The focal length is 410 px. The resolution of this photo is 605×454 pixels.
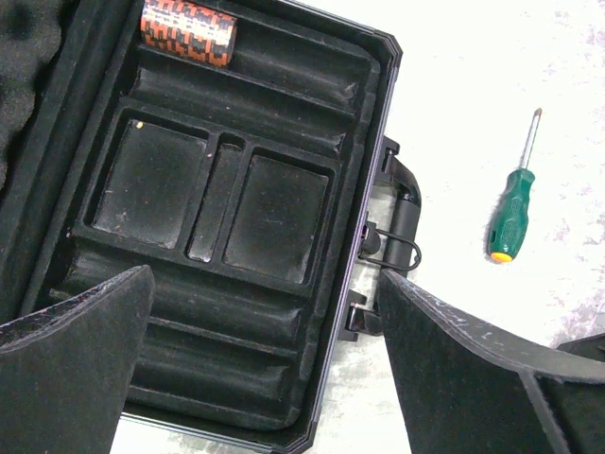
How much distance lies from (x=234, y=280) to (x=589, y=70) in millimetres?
417

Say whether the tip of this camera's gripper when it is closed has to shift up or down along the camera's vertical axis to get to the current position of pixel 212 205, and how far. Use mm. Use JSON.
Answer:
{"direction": "up", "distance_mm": 35}

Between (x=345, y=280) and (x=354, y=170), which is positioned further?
(x=354, y=170)

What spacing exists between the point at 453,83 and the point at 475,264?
0.560 ft

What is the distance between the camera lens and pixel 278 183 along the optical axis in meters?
0.33

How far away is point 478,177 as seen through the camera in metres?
0.38

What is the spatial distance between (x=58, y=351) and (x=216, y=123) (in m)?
0.27

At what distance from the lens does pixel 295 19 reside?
322 millimetres

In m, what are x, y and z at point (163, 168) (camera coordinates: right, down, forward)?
(-0.110, -0.046, 0.315)

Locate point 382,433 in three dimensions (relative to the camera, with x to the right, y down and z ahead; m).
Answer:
(0.064, 0.166, 0.330)

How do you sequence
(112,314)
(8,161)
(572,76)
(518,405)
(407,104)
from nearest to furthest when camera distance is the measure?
1. (518,405)
2. (112,314)
3. (8,161)
4. (407,104)
5. (572,76)

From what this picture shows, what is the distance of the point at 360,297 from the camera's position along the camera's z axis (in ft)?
1.08

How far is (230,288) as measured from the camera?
1.008 feet

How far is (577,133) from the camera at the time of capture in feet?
1.36

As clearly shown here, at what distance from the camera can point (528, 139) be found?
40.0 cm

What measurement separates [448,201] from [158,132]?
0.842ft

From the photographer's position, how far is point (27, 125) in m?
0.26

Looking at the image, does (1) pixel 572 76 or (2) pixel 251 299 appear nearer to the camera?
(2) pixel 251 299

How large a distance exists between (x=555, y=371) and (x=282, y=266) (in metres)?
0.27

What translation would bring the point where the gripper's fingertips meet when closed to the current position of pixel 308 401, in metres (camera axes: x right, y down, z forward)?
(0.018, 0.100, 0.127)

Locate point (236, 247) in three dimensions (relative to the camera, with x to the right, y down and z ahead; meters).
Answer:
(-0.052, 0.016, 0.317)

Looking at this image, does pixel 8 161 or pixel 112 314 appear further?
pixel 8 161

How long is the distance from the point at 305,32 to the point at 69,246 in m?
0.24

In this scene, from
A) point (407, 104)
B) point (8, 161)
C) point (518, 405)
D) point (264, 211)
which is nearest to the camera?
point (518, 405)

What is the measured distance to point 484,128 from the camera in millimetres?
393

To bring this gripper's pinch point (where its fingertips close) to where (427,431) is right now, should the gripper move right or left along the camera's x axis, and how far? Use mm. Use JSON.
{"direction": "right", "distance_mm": 45}

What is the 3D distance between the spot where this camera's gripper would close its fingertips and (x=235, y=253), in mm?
172
